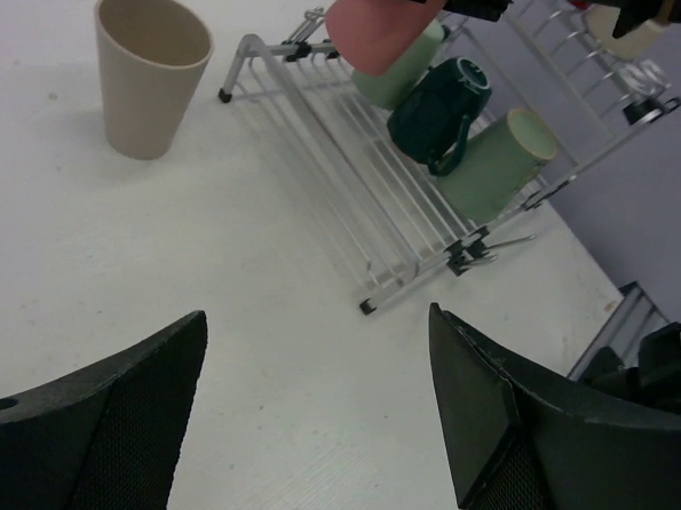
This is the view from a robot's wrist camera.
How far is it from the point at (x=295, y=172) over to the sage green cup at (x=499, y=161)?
23.1 cm

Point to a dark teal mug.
(x=442, y=110)

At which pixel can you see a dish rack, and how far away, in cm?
(x=333, y=178), 54.3 cm

